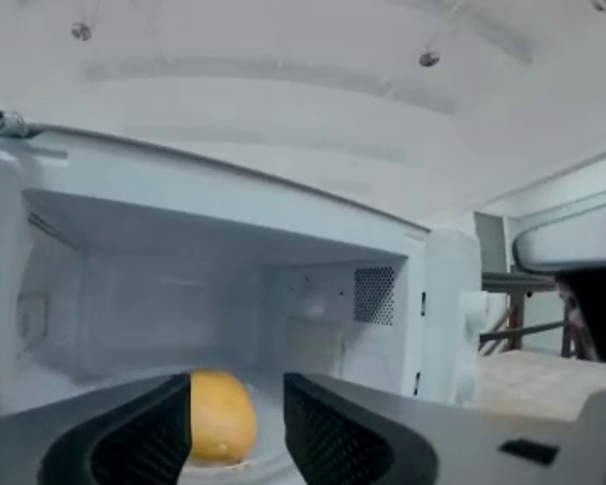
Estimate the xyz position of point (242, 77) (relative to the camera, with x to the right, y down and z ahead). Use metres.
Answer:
(-0.720, -2.254, 3.060)

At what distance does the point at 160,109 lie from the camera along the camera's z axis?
3.393m

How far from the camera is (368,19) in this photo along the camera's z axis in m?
2.356

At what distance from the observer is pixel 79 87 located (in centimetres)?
244.2

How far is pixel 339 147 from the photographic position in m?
4.739

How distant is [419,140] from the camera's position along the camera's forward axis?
4.462 m

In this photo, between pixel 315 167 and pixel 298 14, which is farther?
pixel 315 167

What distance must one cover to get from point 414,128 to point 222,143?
3415mm

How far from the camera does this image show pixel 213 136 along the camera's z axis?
13.986 ft

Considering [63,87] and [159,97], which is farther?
[159,97]

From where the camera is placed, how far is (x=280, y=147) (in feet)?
15.447

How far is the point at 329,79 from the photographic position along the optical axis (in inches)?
128.23

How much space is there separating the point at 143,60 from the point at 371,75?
3.039 metres

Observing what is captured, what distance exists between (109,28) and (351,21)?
2745 mm

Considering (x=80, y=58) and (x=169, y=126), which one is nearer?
(x=80, y=58)

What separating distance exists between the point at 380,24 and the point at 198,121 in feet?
9.963

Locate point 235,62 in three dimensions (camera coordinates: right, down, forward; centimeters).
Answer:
(-75.9, -236.0, 284.6)

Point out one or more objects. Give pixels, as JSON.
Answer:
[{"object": "white plate", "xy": [239, 477]}]
